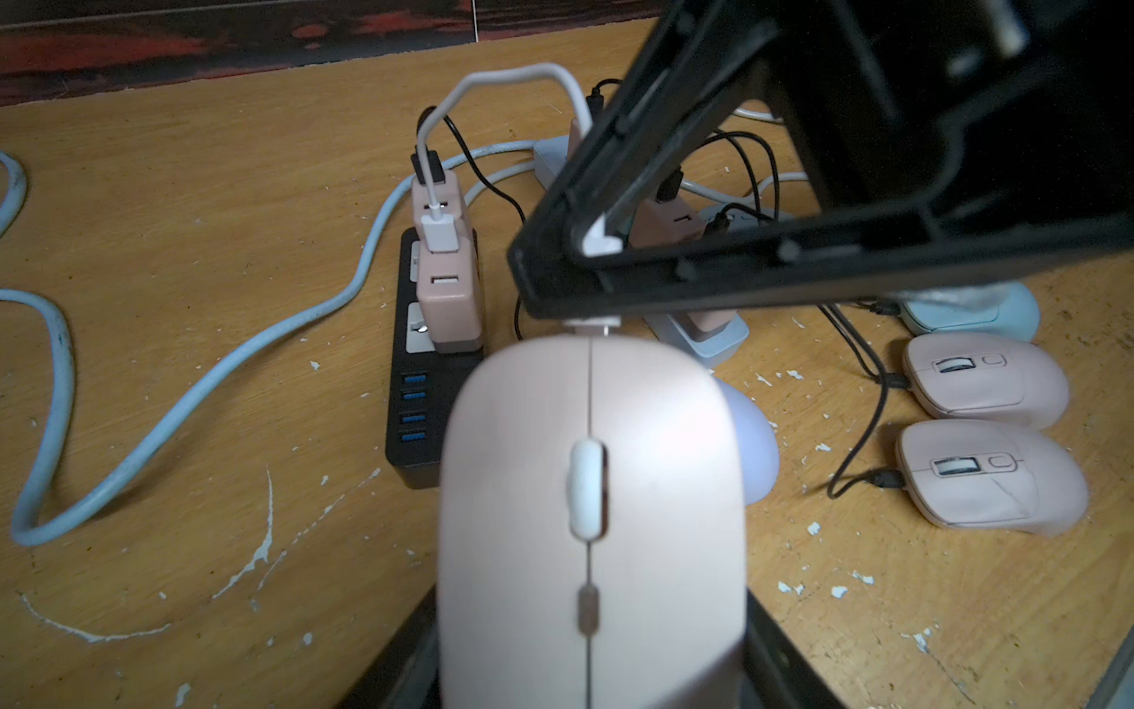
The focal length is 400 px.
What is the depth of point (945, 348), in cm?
26.7
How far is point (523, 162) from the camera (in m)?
0.358
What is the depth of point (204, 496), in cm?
19.8
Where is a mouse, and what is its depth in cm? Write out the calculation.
Location: (592, 577)
Endpoints: (439, 522), (744, 522)
Span in the image = 744 - 439 = 305 px
True span ≈ 5.2 cm
Distance from the camera = focal length * true span / span in the image = 400 * 5.2 / 305 = 6.8 cm
